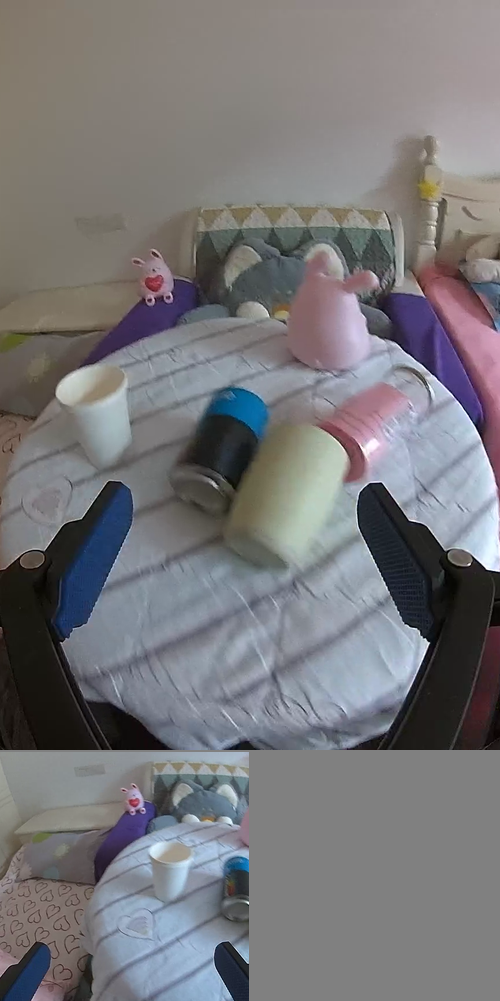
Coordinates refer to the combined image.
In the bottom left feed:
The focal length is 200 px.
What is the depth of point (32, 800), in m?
1.622
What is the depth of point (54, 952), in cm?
79.2
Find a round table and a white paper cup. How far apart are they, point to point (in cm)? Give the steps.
Round table: at (168, 965), depth: about 27.0 cm
White paper cup: at (170, 873), depth: about 31.0 cm
Gap in the image plane: about 13.4 cm
Depth gap = 31.0 - 27.0 = 4.0 cm
Total distance = sqrt(gap in the image plane^2 + depth gap^2) = sqrt(13.4^2 + 4.0^2) = 14.0 cm
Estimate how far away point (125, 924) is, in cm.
33.4
